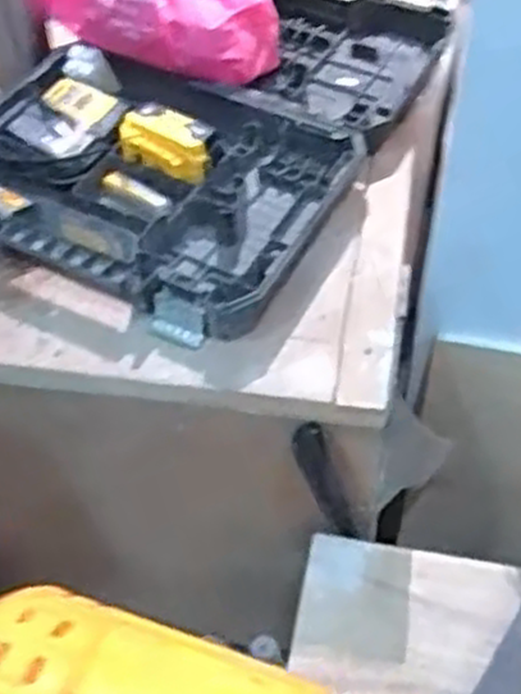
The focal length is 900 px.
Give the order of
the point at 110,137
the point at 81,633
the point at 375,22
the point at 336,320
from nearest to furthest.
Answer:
1. the point at 81,633
2. the point at 336,320
3. the point at 110,137
4. the point at 375,22

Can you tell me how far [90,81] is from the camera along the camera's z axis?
1094mm

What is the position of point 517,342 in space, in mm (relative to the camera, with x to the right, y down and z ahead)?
(325, -5, 1119)

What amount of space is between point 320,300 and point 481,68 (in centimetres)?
33.9

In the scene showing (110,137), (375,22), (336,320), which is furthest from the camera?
(375,22)

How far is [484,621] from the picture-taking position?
0.98 m

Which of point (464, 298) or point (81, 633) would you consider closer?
point (81, 633)

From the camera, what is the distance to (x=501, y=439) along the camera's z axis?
123.8 centimetres

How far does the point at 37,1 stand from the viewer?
1174 millimetres

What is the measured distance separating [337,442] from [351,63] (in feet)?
1.86

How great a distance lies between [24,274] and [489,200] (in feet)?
1.80

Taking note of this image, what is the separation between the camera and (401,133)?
109.1 centimetres

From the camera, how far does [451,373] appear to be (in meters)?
1.25

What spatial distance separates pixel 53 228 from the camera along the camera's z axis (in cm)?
96.5

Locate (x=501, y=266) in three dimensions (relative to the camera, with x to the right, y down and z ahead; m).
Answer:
(0.299, -0.099, 1.094)

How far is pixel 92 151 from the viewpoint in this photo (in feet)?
3.42

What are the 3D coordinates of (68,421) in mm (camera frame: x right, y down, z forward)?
(-202, 77, 1001)

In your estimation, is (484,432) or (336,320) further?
(484,432)

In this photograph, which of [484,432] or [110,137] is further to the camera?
[484,432]

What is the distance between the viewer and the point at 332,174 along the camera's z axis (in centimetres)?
101.4

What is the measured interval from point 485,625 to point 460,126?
56.4cm

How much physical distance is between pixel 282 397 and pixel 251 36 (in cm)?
47.0

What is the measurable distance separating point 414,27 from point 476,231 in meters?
0.32
